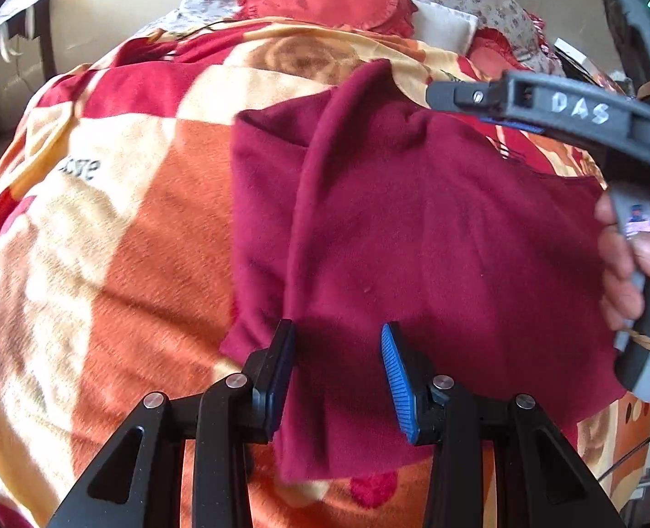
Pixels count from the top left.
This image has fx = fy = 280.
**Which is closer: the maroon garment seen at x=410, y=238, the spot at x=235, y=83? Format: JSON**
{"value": "maroon garment seen at x=410, y=238"}

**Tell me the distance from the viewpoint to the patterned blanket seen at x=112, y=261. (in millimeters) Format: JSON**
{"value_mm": 127}

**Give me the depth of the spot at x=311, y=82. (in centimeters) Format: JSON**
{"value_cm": 19.4}

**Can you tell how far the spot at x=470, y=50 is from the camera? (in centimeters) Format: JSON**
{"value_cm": 55.2}

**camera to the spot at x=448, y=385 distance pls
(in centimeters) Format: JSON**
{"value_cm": 7.3}

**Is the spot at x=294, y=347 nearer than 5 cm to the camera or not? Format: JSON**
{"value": false}

